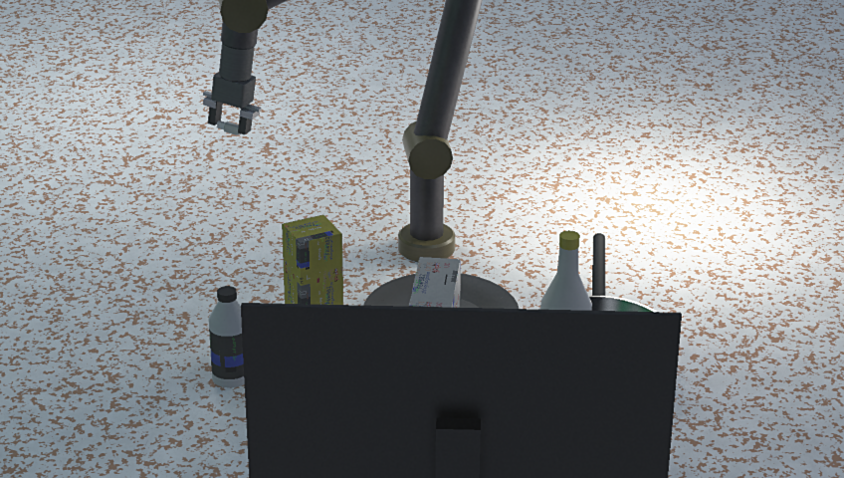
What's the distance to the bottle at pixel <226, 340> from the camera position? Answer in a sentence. The bottle at pixel <226, 340> sits 2.76 metres from the camera.
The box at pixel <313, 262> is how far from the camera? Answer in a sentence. The z-distance from the camera to the box at pixel <313, 262> is 2.82 metres.
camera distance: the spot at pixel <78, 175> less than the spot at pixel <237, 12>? No.
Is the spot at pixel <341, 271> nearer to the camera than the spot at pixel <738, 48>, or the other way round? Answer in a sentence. For the spot at pixel <738, 48> versus the spot at pixel <341, 271>, closer to the camera is the spot at pixel <341, 271>.
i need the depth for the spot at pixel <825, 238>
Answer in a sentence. The spot at pixel <825, 238> sits 3.24 metres from the camera.
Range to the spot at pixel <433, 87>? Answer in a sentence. The image puts the spot at pixel <433, 87> at a depth of 3.03 metres.
